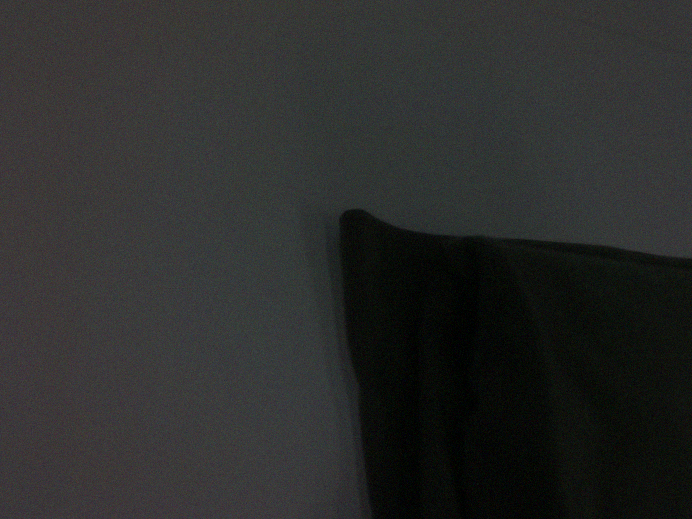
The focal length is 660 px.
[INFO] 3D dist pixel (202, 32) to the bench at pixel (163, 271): 10.9cm
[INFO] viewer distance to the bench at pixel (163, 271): 21.2cm
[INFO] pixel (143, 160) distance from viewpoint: 22.8cm
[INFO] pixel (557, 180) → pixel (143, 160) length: 19.0cm
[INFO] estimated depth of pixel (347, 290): 23.1cm
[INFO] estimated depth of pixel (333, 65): 28.7cm
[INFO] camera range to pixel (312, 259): 23.7cm
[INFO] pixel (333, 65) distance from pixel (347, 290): 11.1cm
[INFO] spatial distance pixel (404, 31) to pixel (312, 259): 14.2cm
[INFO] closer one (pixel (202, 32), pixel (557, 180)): pixel (202, 32)
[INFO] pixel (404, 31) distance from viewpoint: 31.8cm
